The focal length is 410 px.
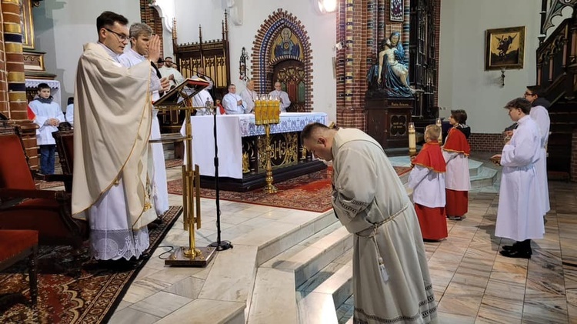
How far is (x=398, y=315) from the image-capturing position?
2.26 metres

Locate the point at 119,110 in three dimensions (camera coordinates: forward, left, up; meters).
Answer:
(2.83, 1.17, 0.36)

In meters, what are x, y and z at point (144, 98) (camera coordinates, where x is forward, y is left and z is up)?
(2.89, 1.02, 0.45)

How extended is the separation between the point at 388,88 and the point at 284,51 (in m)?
3.35

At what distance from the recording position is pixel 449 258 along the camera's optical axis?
4445mm

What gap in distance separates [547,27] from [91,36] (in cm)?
1188

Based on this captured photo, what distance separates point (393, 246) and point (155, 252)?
2.17 m

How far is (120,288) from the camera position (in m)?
2.74

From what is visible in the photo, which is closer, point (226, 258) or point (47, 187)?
point (226, 258)

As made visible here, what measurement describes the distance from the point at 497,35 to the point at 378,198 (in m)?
12.8

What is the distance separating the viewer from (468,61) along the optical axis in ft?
44.3

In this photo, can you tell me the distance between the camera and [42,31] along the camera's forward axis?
10.6 meters

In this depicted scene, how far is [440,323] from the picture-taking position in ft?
10.1

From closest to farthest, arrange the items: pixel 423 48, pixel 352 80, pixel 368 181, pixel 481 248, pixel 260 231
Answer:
pixel 368 181 < pixel 260 231 < pixel 481 248 < pixel 352 80 < pixel 423 48

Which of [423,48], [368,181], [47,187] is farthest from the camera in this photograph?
[423,48]

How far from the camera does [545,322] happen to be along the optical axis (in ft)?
10.1

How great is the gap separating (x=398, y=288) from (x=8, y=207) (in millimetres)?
2642

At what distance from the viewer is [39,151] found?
788 centimetres

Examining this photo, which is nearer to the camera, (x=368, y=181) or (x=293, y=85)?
(x=368, y=181)

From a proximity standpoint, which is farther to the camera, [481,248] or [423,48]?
[423,48]

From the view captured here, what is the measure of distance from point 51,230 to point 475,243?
443 centimetres

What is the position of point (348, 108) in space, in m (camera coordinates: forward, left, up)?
(10.27, -1.52, 1.34)

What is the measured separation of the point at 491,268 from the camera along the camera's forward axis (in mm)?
4117
